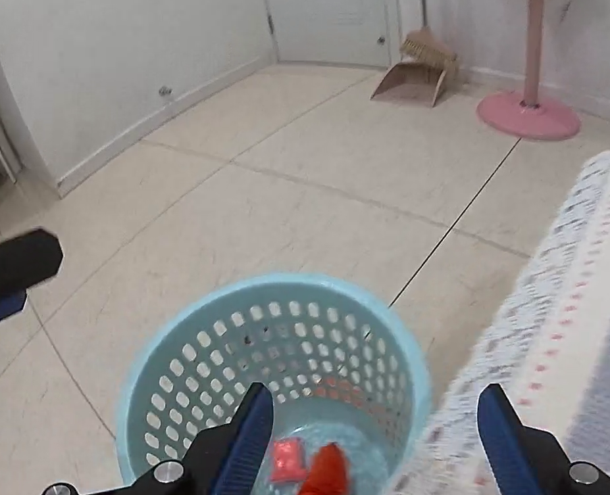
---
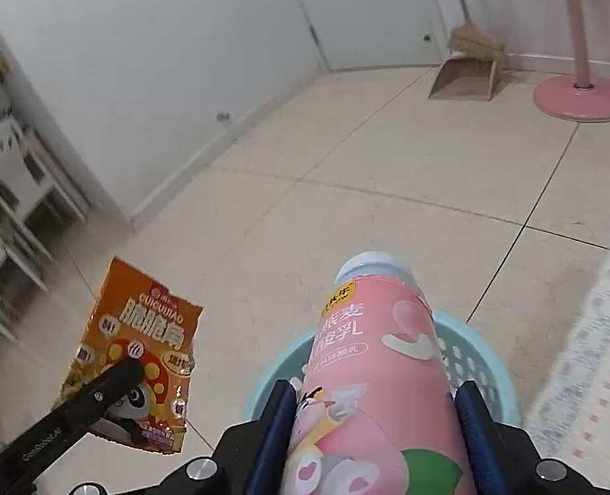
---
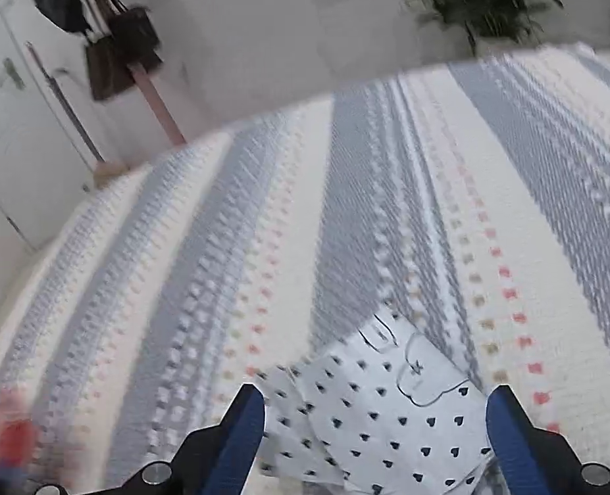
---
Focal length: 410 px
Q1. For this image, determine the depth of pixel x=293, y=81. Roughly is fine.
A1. In camera coordinates, pixel x=293, y=81 has a depth of 1534 mm.

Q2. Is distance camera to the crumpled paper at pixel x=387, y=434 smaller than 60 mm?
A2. No

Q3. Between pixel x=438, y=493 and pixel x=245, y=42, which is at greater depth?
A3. Ranking pixel x=438, y=493 and pixel x=245, y=42 by depth, the farther comes out as pixel x=245, y=42.

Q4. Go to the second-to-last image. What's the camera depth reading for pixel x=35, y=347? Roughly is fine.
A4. From the lens, pixel x=35, y=347 is about 1669 mm away.

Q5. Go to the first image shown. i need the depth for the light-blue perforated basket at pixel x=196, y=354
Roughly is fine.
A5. The distance between the lens and the light-blue perforated basket at pixel x=196, y=354 is 403 mm.

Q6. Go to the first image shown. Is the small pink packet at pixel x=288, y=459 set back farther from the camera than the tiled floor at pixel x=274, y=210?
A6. No

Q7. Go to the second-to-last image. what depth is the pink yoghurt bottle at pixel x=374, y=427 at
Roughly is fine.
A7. The pink yoghurt bottle at pixel x=374, y=427 has a depth from the camera of 80 mm.

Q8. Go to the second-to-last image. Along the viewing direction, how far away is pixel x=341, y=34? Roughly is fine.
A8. The camera sees pixel x=341, y=34 at a depth of 1996 mm.

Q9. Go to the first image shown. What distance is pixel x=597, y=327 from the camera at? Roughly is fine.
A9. The camera is separated from pixel x=597, y=327 by 203 mm.

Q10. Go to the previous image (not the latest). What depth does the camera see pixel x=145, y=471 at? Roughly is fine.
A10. Along the camera's viewing axis, pixel x=145, y=471 is 828 mm out.

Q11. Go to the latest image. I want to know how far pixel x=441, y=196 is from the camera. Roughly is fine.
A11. The z-distance from the camera to pixel x=441, y=196 is 222 mm.

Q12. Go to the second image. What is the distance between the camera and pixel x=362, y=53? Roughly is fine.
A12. The camera sees pixel x=362, y=53 at a depth of 1999 mm.

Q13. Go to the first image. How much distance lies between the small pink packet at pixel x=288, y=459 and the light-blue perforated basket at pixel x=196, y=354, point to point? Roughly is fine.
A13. The Euclidean distance from the small pink packet at pixel x=288, y=459 to the light-blue perforated basket at pixel x=196, y=354 measures 193 mm.

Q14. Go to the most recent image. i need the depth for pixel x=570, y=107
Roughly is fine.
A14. The distance from the camera to pixel x=570, y=107 comes out to 246 mm.

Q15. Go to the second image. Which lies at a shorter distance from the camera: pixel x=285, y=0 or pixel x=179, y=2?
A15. In the comparison between pixel x=285, y=0 and pixel x=179, y=2, the closer to the camera is pixel x=179, y=2.

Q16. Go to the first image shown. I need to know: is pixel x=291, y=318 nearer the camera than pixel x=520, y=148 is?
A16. Yes

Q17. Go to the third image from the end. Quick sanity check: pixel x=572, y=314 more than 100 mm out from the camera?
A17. Yes

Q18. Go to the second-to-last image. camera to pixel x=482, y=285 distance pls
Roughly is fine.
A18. The camera is separated from pixel x=482, y=285 by 773 mm.

